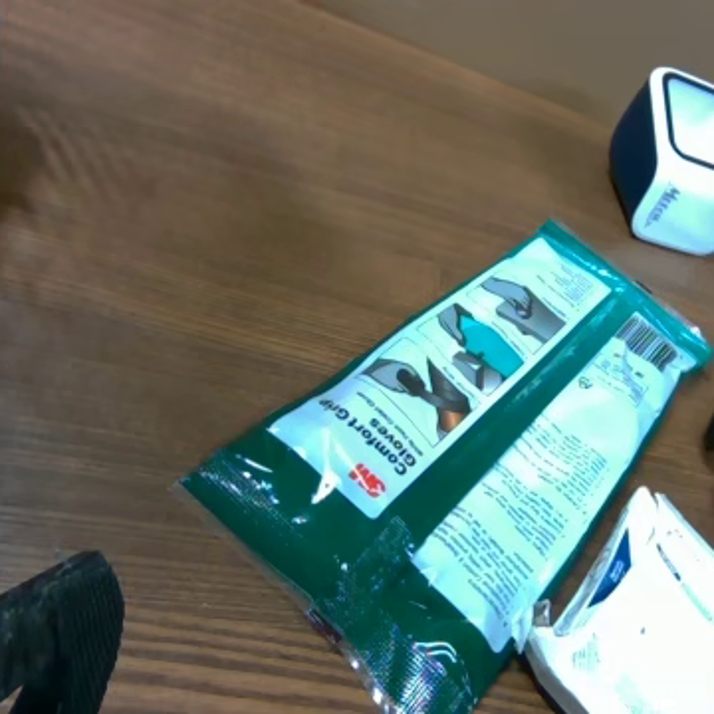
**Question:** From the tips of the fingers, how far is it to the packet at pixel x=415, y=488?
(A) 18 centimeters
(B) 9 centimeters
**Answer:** A

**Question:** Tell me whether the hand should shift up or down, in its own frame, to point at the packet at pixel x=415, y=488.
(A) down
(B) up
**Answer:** A

